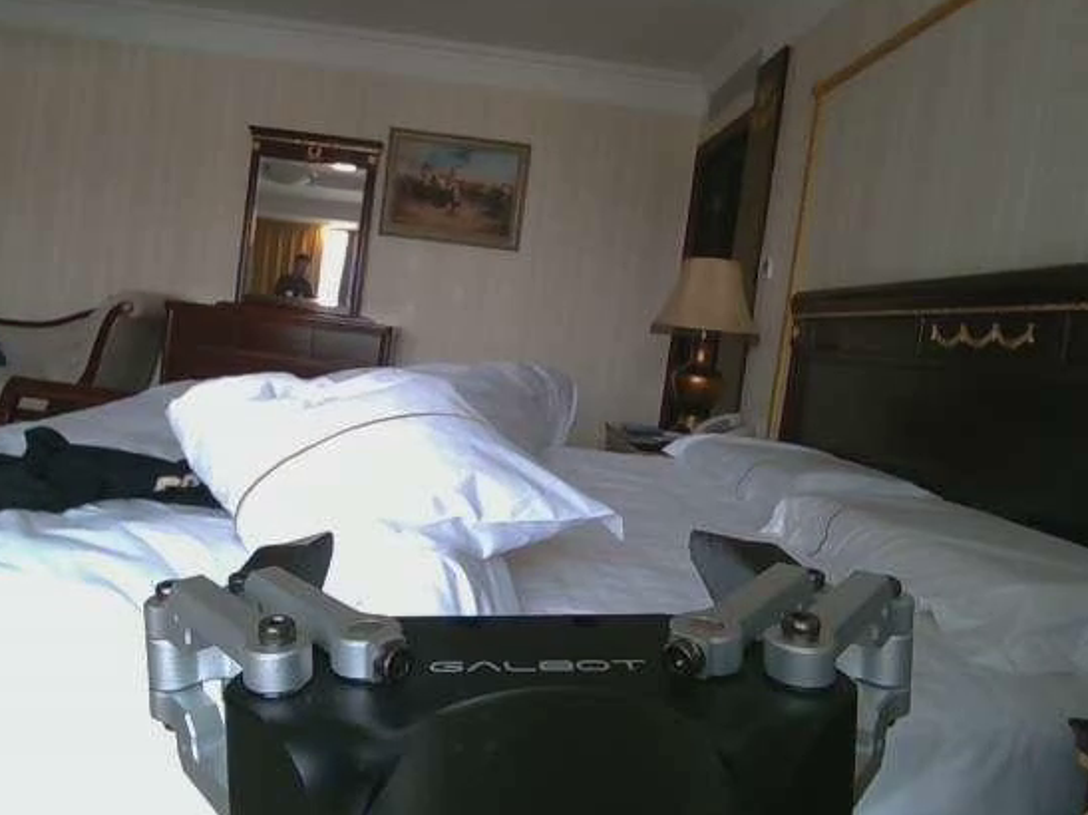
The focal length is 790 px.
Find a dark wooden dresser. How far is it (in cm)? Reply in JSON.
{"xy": [217, 338], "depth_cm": 381.0}
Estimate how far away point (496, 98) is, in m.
4.195
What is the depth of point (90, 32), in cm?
414.0
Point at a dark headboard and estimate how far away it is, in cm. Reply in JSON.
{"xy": [959, 386], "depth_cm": 176.4}
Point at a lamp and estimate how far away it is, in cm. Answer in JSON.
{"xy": [709, 297], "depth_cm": 296.0}
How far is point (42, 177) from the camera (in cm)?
417.3
